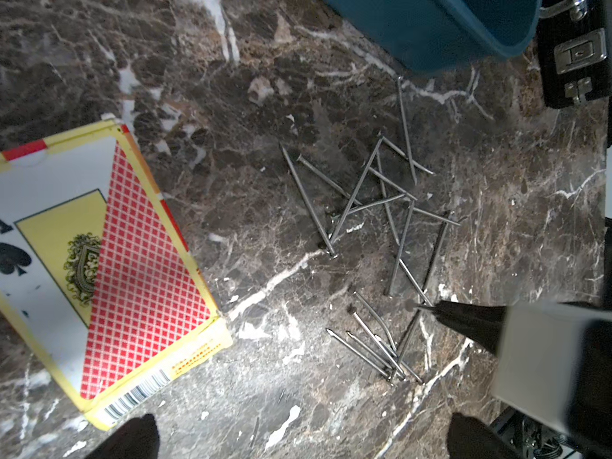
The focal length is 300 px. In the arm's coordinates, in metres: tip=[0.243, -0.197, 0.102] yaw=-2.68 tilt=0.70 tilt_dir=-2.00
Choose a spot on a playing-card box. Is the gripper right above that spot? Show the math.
Playing-card box: pixel (52, 217)
Going straight down, the gripper lands at: (217, 348)
Gap right in the picture ≈ -0.066 m
Gap up in the picture ≈ 0.064 m
Picture right, in the arm's axes = (cos(yaw), sin(yaw)) = (cos(-2.68), sin(-2.68)) = (-0.895, -0.445)
Picture up, in the arm's axes = (-sin(yaw), cos(yaw)) = (0.445, -0.895)
Move = gap right × picture right + gap up × picture up = -0.066 × (-0.895, -0.445) + 0.064 × (0.445, -0.895) = (0.088, -0.028) m
New position = tip + move = (0.243, -0.197) + (0.088, -0.028) = (0.331, -0.225) m
Distance to move = √(0.088² + (-0.028)²) = 0.092 m
Lined up (within 0.02 m)? 0.092 ≥ 0.02, so no
